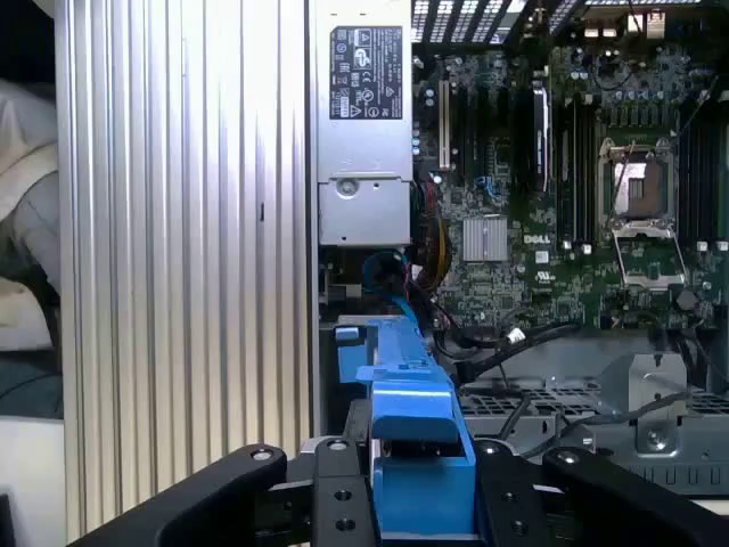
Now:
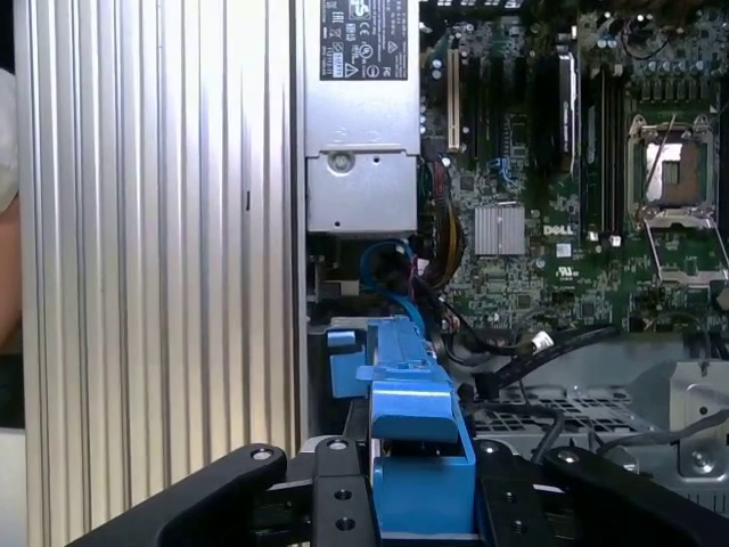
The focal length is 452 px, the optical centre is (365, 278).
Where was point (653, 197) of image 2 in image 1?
[620, 210]
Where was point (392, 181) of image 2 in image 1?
[389, 203]
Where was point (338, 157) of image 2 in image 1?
[345, 183]
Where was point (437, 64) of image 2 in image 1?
[430, 93]
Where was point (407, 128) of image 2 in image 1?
[402, 158]
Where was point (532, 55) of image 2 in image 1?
[513, 85]
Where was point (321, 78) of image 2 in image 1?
[331, 117]
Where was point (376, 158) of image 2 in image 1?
[376, 184]
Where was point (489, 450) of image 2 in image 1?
on the gripper
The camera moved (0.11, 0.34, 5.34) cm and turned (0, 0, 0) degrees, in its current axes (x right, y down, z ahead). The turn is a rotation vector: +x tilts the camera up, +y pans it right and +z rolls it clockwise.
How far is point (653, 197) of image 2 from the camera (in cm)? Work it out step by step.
In image 1: (620, 210)
Lens distortion: small
Without the rotation = (620, 210) rotated by (0, 0, 0) degrees = (620, 210)
Shift in x = 620 - 653 = -33 px
Pixels from centre = 620 - 365 = 255 px
Depth = (focal length * move right - pixels from centre * move ahead) / shift = (452 * 0.11 - 255 * 5.34) / (-33) = (49.72 - 1361.7) / (-33) = -1311.98 / (-33) = 39.8 cm
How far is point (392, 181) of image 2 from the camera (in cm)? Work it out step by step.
In image 1: (389, 203)
Lens distortion: small
Without the rotation = (389, 203) rotated by (0, 0, 0) degrees = (389, 203)
Shift in y = 203 - 181 = 22 px
Pixels from centre = 203 - 278 = -75 px
Depth = (focal length * move down - pixels from centre * move ahead) / shift = (452 * 0.34 - (-75) * 5.34) / 22 = (153.68 - (-400.5)) / 22 = 554.18 / 22 = 25.2 cm
